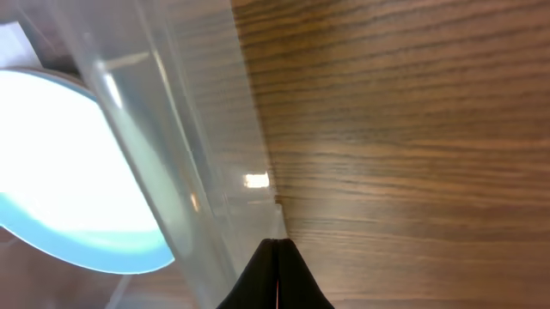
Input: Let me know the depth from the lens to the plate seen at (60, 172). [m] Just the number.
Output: 0.233
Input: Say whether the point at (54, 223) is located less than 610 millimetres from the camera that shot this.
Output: yes
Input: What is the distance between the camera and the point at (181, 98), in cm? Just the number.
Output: 19.1
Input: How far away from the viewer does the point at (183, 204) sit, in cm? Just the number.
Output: 23.2
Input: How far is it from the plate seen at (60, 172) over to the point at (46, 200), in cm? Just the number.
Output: 3.9
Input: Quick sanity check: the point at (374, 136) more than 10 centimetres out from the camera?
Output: yes
